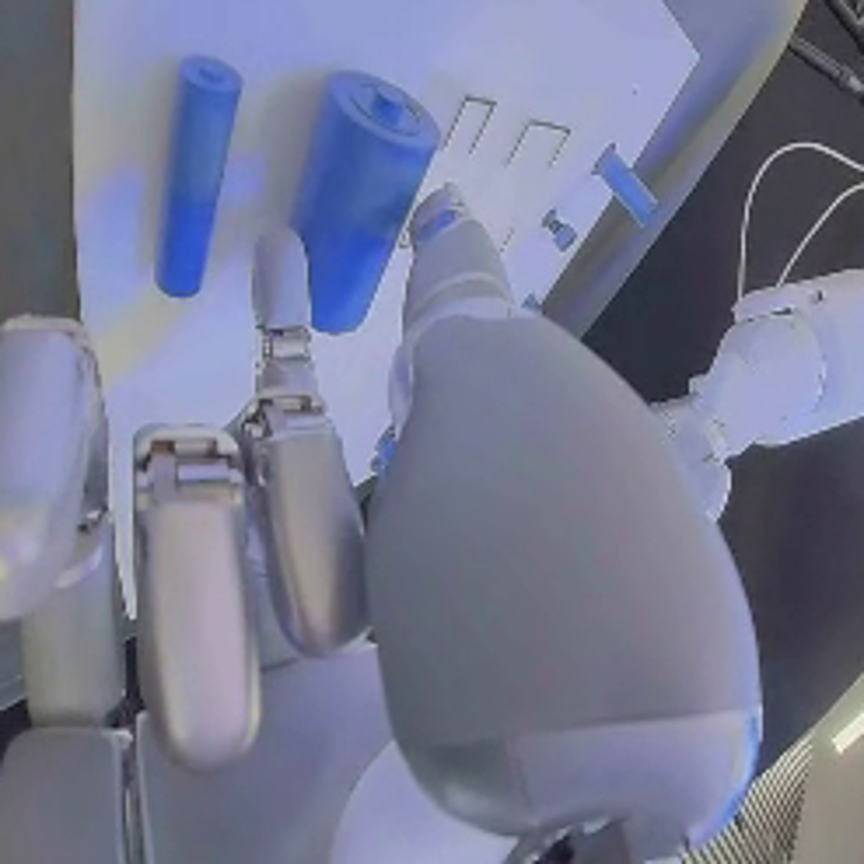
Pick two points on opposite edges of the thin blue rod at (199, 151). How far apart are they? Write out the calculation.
True size ≈ 4.9 cm
Opposite edges: (179, 296), (213, 61)
Size in pixels = √((213 − 179)² + (296 − 61)²) = 237 px
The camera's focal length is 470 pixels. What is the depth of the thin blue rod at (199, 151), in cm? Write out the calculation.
Distance from the camera = focal length × true size ÷ size in pixels = 470 × 4.9 ÷ 237 = 9.7 cm
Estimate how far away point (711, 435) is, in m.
0.38
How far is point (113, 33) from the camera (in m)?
0.08
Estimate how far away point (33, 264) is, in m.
0.10
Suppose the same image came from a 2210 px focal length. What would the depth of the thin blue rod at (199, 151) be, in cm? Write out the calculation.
Distance from the camera = focal length × true size ÷ size in pixels = 2210 × 4.9 ÷ 237 = 45.7 cm
